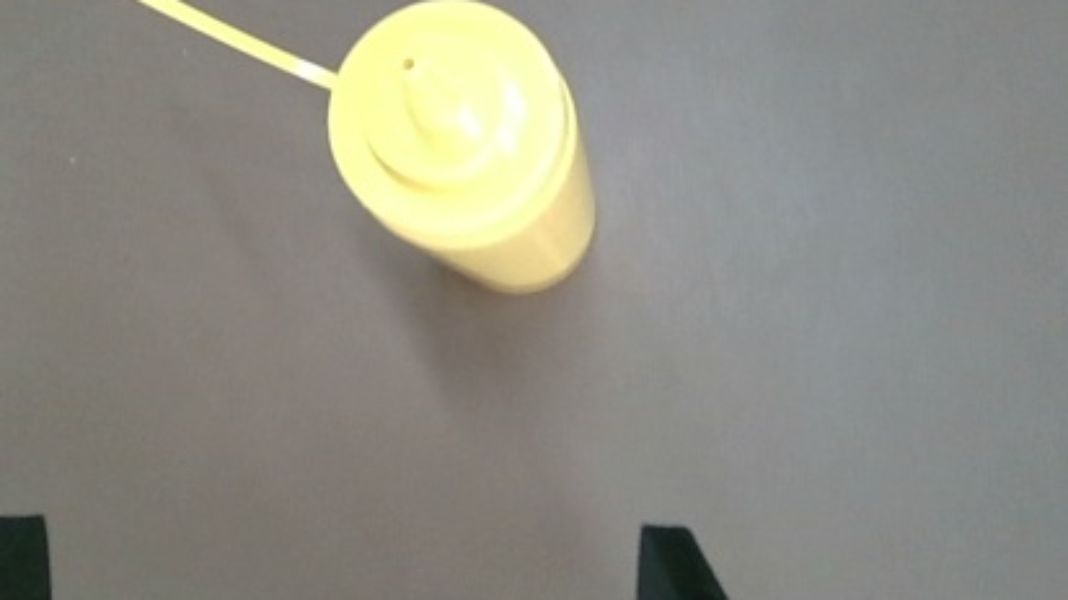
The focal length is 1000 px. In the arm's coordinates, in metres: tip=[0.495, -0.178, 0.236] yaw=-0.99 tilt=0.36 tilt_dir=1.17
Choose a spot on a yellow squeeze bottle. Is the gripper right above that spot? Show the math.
Yellow squeeze bottle: at (451, 109)
Spot straight below the gripper: (513, 437)
Gap right in the image ≈ 0.007 m (as if seen from straight overhead; perspective puts the point's pixel left of the landing spot)
Gap up in the image ≈ 0.089 m
Image right, in the arm's axes = (cos(yaw), sin(yaw)) = (cos(-0.99), sin(-0.99)) = (0.549, -0.836)
Image up, in the arm's axes = (-sin(yaw), cos(yaw)) = (0.836, 0.549)
Move = gap right * image right + gap up * image up = 0.007 * (0.549, -0.836) + 0.089 * (0.836, 0.549) = (0.078, 0.043) m
New position = tip + move = (0.495, -0.178) + (0.078, 0.043) = (0.573, -0.135) m
Distance to move = sqrt(0.078^2 + 0.043^2) = 0.089 m
Lined up (within 0.02 m)? 0.089 >= 0.02, so no
